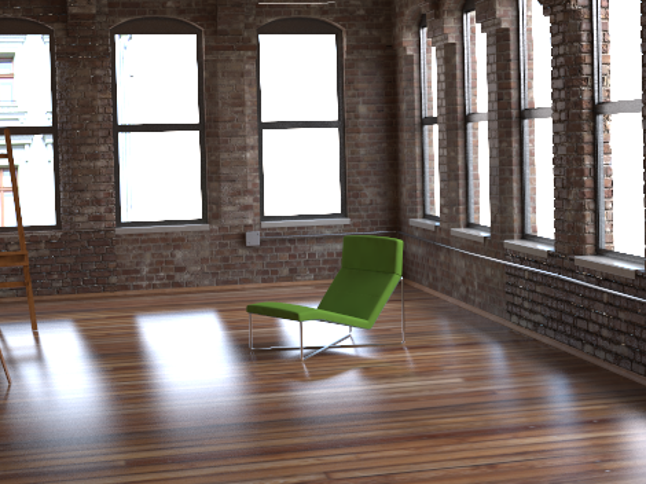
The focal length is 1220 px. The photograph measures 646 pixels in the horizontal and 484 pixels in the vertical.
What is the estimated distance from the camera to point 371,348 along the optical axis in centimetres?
896

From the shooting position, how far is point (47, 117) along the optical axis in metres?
12.6

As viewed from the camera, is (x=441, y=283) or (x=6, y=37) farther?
(x=6, y=37)

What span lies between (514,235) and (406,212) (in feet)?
10.3

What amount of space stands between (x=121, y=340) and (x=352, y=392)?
115 inches

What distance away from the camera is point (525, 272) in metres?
9.30

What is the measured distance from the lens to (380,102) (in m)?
13.0

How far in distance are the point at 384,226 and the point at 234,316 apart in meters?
2.85

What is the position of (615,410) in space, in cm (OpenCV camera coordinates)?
(161, 93, 668)

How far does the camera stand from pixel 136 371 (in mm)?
8394

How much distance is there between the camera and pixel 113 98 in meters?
12.7

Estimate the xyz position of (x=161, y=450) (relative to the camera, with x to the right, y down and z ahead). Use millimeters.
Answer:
(-801, 1038, 6243)

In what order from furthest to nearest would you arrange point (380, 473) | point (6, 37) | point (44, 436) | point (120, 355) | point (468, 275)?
point (6, 37) → point (468, 275) → point (120, 355) → point (44, 436) → point (380, 473)

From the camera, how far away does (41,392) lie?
782 cm

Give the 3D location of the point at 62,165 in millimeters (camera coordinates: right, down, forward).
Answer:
(-2619, -778, 12525)

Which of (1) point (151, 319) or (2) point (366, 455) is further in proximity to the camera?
(1) point (151, 319)

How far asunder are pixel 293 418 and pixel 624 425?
5.92ft

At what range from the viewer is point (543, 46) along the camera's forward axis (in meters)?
9.22

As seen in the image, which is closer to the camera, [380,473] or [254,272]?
[380,473]

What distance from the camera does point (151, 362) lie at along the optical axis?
28.7 ft

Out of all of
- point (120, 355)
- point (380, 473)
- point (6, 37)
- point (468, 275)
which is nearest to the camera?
point (380, 473)

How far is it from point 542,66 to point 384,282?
2.09m

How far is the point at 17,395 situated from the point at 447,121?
5.04 m
